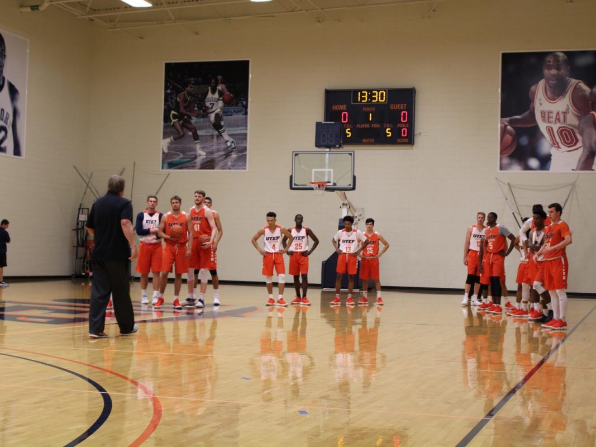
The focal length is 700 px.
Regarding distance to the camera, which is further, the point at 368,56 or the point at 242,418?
the point at 368,56

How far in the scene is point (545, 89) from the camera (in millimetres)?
19796

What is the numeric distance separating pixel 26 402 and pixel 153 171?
1848cm

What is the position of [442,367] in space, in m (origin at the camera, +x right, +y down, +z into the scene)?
(1.35, 1.35, 6.59)

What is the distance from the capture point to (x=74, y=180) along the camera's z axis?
22895 millimetres

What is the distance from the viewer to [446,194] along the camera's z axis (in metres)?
20.3

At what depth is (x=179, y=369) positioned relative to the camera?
606cm

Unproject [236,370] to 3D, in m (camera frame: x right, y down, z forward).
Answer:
(-0.53, 1.27, 6.10)

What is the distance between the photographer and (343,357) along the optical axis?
705 centimetres

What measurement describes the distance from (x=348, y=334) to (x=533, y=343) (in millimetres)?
2282

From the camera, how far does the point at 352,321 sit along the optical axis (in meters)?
11.1

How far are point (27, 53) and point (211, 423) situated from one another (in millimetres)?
19201

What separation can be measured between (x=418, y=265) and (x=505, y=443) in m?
16.8

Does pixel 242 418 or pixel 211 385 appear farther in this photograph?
pixel 211 385

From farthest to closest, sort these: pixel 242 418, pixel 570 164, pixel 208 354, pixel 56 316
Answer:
pixel 570 164, pixel 56 316, pixel 208 354, pixel 242 418

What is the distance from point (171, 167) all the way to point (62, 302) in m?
9.99

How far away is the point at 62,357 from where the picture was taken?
6.55 m

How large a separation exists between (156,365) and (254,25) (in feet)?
57.6

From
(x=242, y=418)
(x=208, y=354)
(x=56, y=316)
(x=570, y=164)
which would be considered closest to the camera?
(x=242, y=418)

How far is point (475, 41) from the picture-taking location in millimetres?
20376

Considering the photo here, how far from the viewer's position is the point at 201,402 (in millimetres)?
4791

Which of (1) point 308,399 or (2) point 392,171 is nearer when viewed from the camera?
(1) point 308,399

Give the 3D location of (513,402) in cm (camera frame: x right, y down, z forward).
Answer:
(153, 127, 499)
